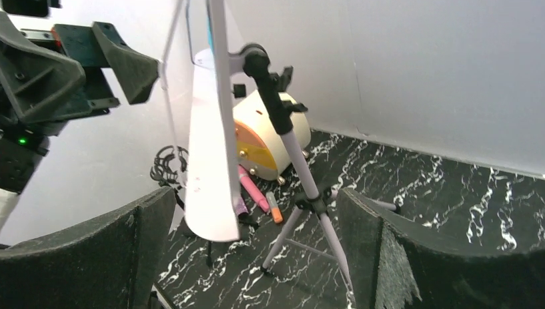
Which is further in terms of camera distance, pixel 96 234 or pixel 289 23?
pixel 289 23

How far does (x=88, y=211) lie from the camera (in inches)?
30.42

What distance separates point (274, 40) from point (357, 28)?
29.8 cm

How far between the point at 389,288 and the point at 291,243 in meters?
0.667

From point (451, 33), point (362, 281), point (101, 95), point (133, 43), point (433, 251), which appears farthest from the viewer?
point (133, 43)

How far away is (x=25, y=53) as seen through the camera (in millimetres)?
238

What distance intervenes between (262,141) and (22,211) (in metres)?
0.602

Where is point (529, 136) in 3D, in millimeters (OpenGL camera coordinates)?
(541, 38, -608)

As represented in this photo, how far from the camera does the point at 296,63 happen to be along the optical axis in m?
0.929

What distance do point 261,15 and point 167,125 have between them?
0.442m

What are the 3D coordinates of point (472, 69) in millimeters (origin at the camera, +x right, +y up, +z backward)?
(414, 175, -599)

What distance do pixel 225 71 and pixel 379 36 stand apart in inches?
26.20

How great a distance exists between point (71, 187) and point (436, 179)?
0.926m

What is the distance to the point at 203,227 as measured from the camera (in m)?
0.199

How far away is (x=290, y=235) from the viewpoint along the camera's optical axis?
75.2 cm

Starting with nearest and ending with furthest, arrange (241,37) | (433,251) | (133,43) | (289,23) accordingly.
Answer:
(433,251) → (133,43) → (289,23) → (241,37)

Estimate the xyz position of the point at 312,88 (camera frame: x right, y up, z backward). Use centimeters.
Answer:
(13.1, 21.6, -95.3)

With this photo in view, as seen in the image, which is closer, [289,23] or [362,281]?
[362,281]

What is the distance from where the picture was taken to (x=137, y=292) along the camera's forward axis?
0.105 metres

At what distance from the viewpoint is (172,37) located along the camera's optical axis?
0.825 meters

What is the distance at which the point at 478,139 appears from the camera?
0.686m

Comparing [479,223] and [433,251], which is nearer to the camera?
[433,251]

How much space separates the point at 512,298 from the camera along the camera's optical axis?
48mm
